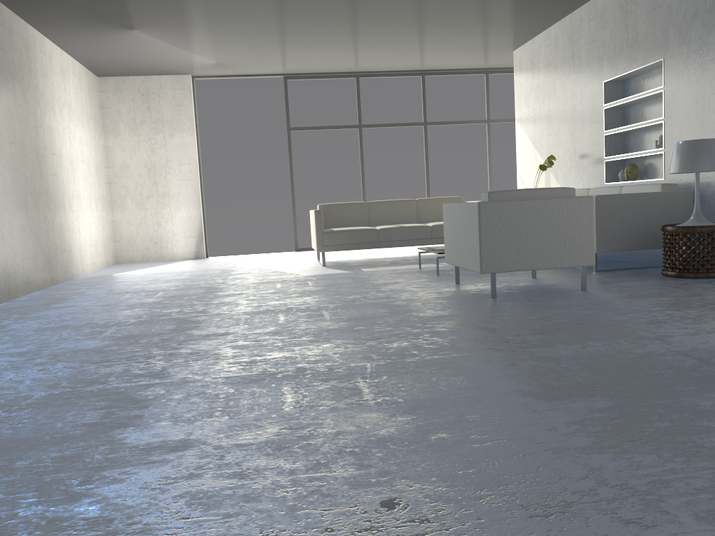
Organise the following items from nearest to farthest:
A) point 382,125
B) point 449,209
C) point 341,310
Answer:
point 341,310, point 449,209, point 382,125

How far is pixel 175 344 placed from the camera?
297 cm

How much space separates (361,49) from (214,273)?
131 inches

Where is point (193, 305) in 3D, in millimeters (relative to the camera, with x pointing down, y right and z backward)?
(255, -1116, -4219)

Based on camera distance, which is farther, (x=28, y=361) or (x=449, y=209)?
(x=449, y=209)

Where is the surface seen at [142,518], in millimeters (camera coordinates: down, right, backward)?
(514, -442, -1271)

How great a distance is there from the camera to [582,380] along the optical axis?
2035 mm

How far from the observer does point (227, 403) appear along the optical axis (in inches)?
78.8

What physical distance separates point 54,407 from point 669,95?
4.97 m

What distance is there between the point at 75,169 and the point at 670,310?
6.27 meters

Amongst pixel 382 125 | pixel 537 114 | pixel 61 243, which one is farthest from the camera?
pixel 382 125

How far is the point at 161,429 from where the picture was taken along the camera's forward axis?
70.6 inches

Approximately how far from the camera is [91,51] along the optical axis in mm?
6971

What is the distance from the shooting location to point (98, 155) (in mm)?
7990

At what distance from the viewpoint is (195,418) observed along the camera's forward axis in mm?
1875

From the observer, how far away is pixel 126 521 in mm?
1260

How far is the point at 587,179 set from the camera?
21.0 feet

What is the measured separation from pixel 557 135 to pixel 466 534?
6526 mm

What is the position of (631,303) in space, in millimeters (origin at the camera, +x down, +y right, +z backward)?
(195, 1488, -3362)

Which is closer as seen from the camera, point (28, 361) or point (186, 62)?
point (28, 361)

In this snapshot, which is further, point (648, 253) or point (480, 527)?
point (648, 253)

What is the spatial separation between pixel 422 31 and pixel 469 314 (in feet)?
15.1

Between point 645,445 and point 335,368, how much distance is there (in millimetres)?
1172
